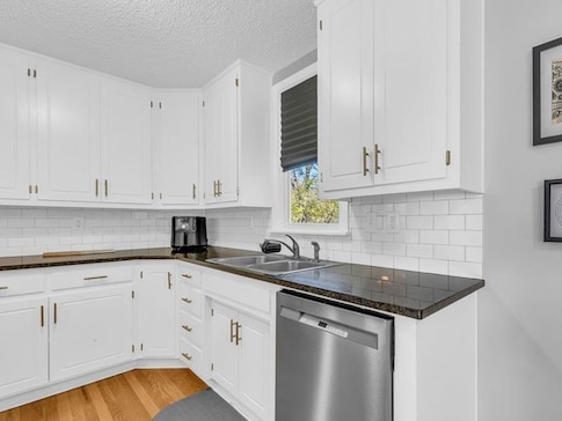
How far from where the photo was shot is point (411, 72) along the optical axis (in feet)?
4.57

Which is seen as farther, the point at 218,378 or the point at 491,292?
the point at 218,378

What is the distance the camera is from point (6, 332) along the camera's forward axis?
226cm

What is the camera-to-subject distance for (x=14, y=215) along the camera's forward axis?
9.43ft

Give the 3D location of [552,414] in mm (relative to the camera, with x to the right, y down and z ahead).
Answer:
(1114, 841, 1182)

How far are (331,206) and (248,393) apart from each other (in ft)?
4.30

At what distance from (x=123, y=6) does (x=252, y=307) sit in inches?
74.0

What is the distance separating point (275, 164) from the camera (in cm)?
278

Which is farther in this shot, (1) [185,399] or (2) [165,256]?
(2) [165,256]

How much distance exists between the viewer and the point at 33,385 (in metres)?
2.32

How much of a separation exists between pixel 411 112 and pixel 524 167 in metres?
0.54

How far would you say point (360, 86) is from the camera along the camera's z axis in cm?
162

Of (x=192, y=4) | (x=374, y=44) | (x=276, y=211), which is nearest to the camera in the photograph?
(x=374, y=44)

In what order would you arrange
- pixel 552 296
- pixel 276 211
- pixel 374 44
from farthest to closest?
pixel 276 211
pixel 374 44
pixel 552 296

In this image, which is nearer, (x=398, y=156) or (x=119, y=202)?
(x=398, y=156)

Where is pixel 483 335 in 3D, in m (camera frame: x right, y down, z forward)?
(0.96, 0.59, 1.40)

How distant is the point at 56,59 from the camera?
275cm

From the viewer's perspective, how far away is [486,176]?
142 cm

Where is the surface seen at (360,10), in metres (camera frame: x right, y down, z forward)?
(0.41, -1.00, 1.62)

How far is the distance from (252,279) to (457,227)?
1112 mm

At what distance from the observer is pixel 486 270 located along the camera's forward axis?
4.62ft

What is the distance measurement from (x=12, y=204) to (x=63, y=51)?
1177 mm

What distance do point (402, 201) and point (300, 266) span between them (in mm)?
847
